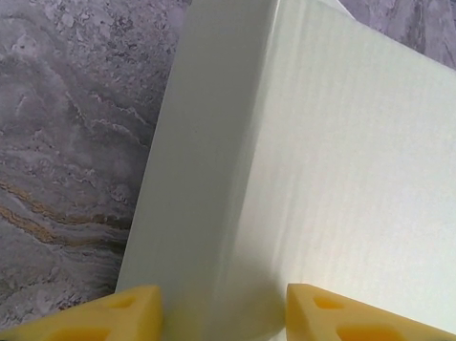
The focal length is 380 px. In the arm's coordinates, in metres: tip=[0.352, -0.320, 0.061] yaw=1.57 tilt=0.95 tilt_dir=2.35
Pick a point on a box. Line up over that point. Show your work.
Box: at (325, 159)
Going straight down, the gripper lands at: (222, 305)
Offset right in the image ≈ 0.019 m
Offset up in the image ≈ 0.037 m
Image right, in the arm's axes = (cos(yaw), sin(yaw)) = (cos(1.57), sin(1.57)) = (0.001, 1.000)
Image up, in the arm's axes = (-sin(yaw), cos(yaw)) = (-1.000, 0.001)
Move = offset right * image right + offset up * image up = 0.019 * (0.001, 1.000) + 0.037 * (-1.000, 0.001) = (-0.037, 0.019) m
Target = tip + move = (0.352, -0.320) + (-0.037, 0.019) = (0.315, -0.301) m
Distance to move = sqrt((-0.037)^2 + 0.019^2) = 0.042 m
Lined up before moving (within 0.02 m)? 0.042 >= 0.02, so no
